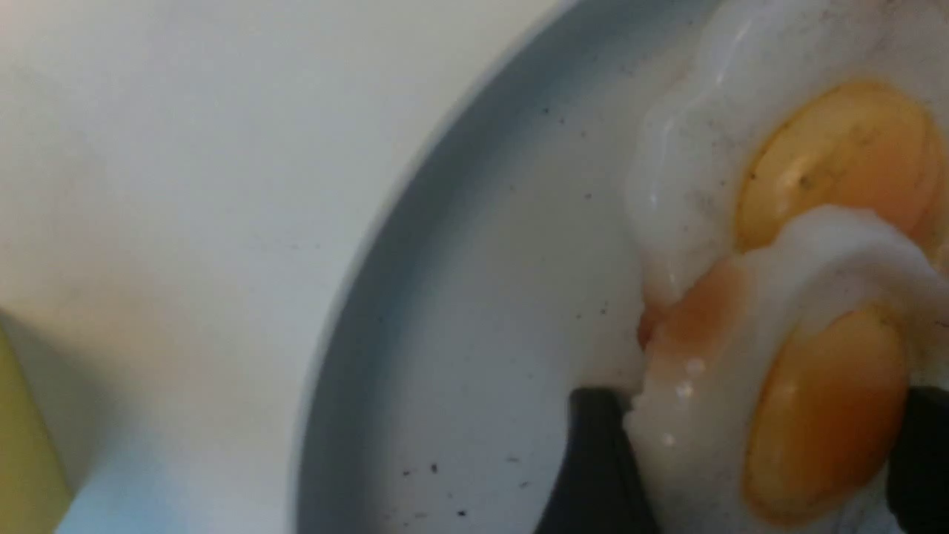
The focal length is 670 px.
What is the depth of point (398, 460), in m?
0.113
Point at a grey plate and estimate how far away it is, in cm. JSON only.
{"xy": [489, 317], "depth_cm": 11.2}
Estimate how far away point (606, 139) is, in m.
0.108
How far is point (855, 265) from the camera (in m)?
0.104
